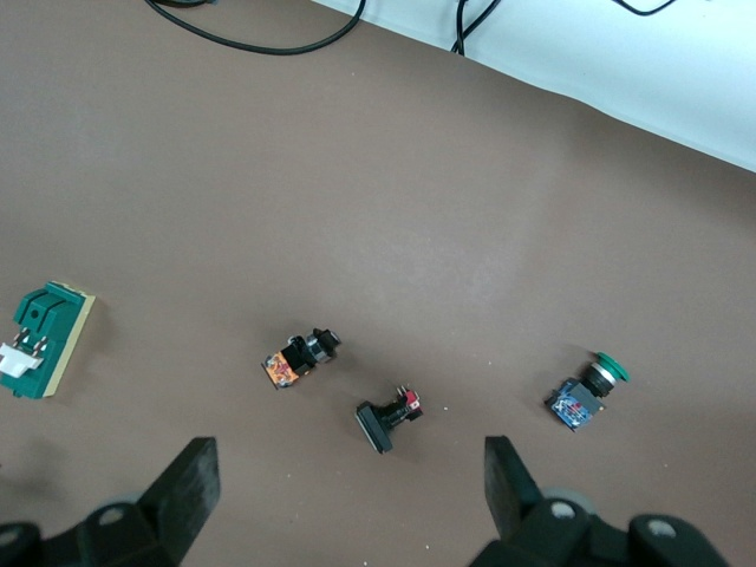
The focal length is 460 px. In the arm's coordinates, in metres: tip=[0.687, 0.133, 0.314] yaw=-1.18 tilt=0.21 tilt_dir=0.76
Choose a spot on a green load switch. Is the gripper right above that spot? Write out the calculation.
Green load switch: pixel (51, 315)
Going straight down, the gripper lands at: (392, 365)
Offset right in the picture ~ -0.347 m
Offset up in the picture ~ 0.056 m
Picture right, in the arm's axes = (cos(yaw), sin(yaw)) = (cos(-1.18), sin(-1.18)) = (0.381, -0.925)
Picture up, in the arm's axes = (-sin(yaw), cos(yaw)) = (0.925, 0.381)
Move = offset right * picture right + offset up * picture up = -0.347 * (0.381, -0.925) + 0.056 * (0.925, 0.381) = (-0.080, 0.342) m
Target = tip + move = (0.687, 0.133) + (-0.080, 0.342) = (0.607, 0.475) m
Length of the move = sqrt((-0.080)**2 + 0.342**2) = 0.351 m
Lined up (within 0.02 m)? 0.351 >= 0.02, so no
